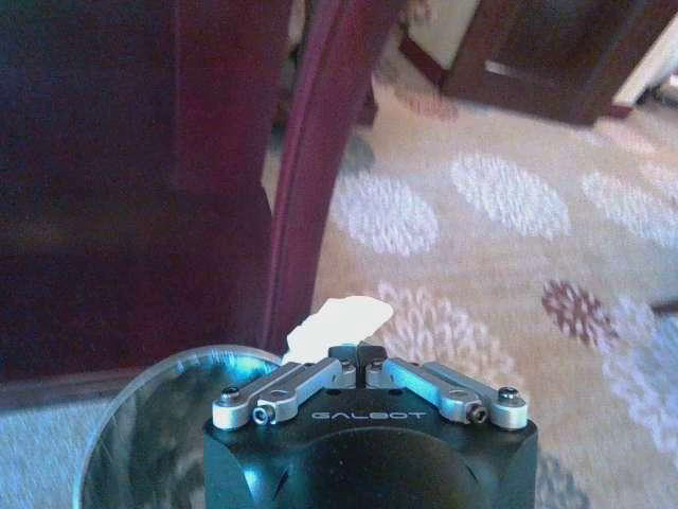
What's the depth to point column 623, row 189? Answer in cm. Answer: 164.2 centimeters
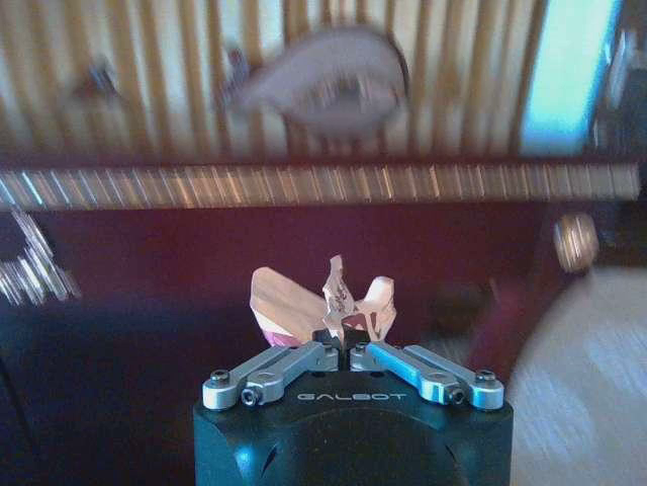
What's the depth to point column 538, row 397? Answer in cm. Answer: 116.2 centimeters
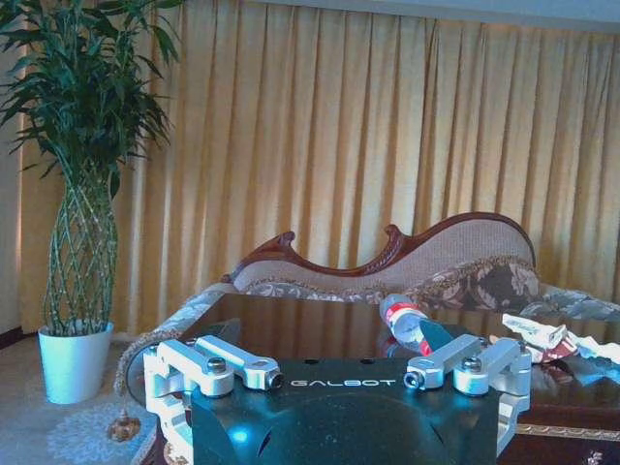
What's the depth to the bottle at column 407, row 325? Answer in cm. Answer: 64.4 centimeters
